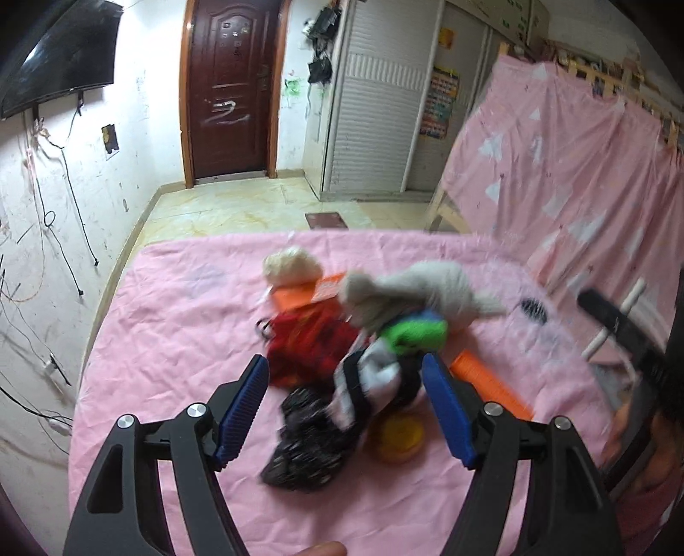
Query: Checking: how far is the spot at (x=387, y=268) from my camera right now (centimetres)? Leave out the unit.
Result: 30.8
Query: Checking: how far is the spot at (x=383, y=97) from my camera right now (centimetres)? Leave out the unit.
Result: 155.4
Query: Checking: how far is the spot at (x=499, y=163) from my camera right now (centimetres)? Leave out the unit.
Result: 119.1
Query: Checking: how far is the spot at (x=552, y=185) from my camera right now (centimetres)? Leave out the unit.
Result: 97.5
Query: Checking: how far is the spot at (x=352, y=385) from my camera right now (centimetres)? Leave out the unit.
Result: 13.1
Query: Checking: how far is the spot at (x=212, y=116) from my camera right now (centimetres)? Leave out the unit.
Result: 175.7
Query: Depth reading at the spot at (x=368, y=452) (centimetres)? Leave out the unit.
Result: 15.7
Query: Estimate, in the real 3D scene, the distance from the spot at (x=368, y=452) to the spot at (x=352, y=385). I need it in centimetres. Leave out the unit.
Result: 6.8
